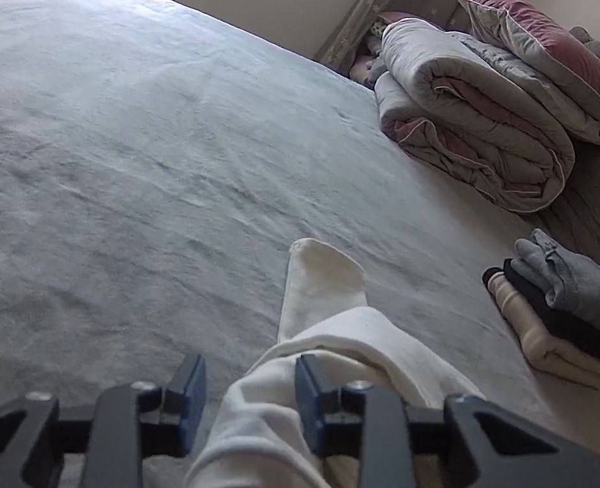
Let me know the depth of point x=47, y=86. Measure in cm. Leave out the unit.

49.1

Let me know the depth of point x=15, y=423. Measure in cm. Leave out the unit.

7.7

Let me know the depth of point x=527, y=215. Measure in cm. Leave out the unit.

118.0

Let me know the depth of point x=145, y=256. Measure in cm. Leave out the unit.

35.2

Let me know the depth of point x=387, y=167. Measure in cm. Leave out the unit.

86.5

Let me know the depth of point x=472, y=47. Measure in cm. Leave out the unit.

127.1

